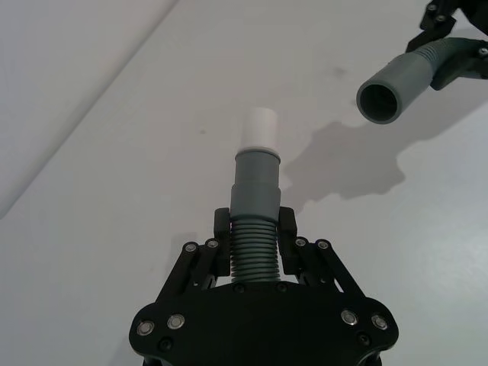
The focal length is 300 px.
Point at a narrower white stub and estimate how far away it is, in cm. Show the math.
Location: (263, 128)
Opposite edges: (243, 129), (277, 132)
Size in the image = sqrt((277 - 243)^2 + (132 - 129)^2) = 34 px
True size ≈ 2.0 cm
Depth = focal length * true size / size in the image = 300 * 2.0 / 34 = 17.6 cm
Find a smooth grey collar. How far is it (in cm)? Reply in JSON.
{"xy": [257, 179], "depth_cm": 15.7}
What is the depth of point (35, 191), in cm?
36.9
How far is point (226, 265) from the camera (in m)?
0.144
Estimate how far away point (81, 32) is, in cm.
36.4
